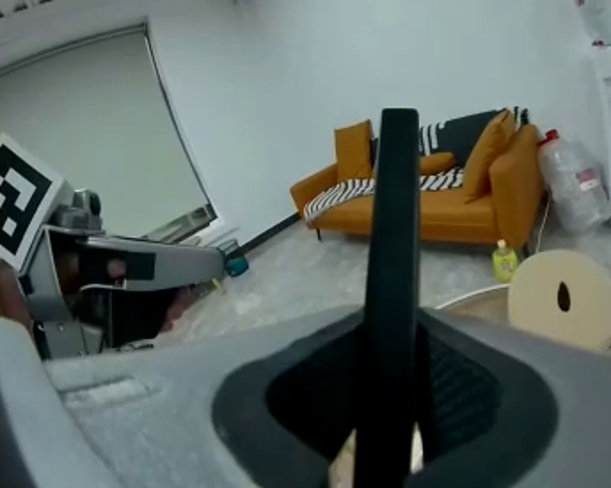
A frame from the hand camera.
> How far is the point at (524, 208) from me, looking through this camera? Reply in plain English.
The point at (524, 208) is at a depth of 0.87 metres.
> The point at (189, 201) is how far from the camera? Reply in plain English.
In camera coordinates, the point at (189, 201) has a depth of 2.83 metres.
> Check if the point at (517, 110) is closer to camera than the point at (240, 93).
Yes
